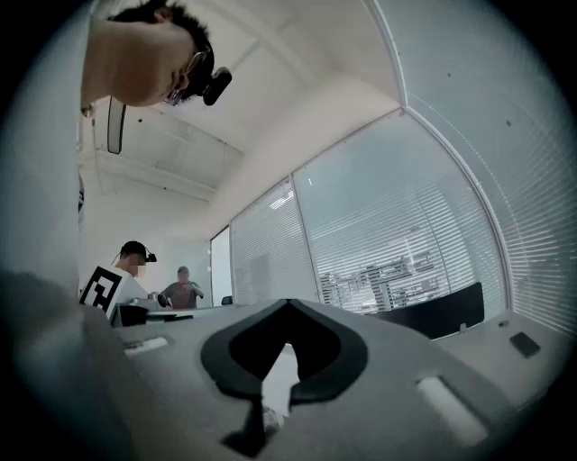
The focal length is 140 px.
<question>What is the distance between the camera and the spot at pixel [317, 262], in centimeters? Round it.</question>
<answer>About 98 centimeters from the camera.</answer>
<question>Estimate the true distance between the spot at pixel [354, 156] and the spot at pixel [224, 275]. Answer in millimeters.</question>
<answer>approx 2242 millimeters</answer>
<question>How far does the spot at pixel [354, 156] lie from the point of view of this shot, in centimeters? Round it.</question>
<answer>Approximately 91 centimeters.</answer>
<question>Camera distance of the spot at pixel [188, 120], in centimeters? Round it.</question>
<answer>Maybe 147 centimeters.</answer>
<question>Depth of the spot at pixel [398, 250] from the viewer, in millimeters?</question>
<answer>Somewhere near 652 millimeters.</answer>
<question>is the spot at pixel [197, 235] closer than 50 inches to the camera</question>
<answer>nope</answer>
